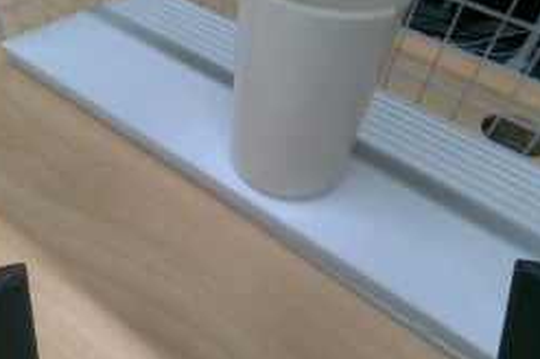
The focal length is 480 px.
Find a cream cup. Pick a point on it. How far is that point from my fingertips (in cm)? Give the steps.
Where the fingertips would meet: at (262, 268), depth ≈ 11.2 cm
Cream cup: at (315, 77), depth ≈ 19.5 cm
Ahead = object depth − fingertip depth = 19.5 − 11.2 = 8.3 cm
Right of the fingertips ≈ 2.9 cm
Down from the fingertips ≈ -7.3 cm
Straight-line distance = √(ahead² + right² + down²) = √(8.3² + 2.9² + (-7.3)²) = 11.4 cm
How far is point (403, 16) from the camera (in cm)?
18.9
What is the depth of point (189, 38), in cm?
35.9
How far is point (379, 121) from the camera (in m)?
0.309
